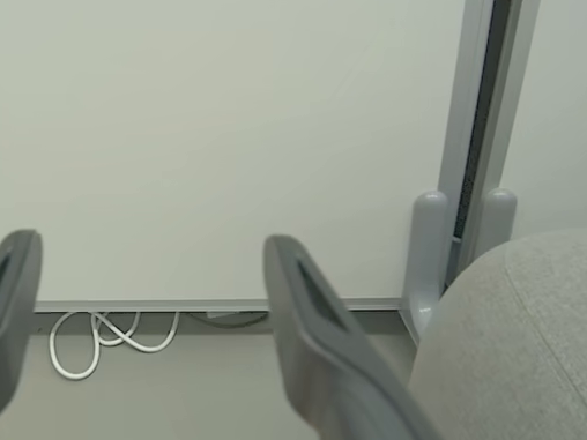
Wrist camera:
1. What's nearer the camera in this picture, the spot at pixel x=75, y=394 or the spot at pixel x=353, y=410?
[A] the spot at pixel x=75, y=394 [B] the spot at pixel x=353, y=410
B
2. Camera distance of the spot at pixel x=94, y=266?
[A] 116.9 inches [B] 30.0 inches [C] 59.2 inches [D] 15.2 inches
B
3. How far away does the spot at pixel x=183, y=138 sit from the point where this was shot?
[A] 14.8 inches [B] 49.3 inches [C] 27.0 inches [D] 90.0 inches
C
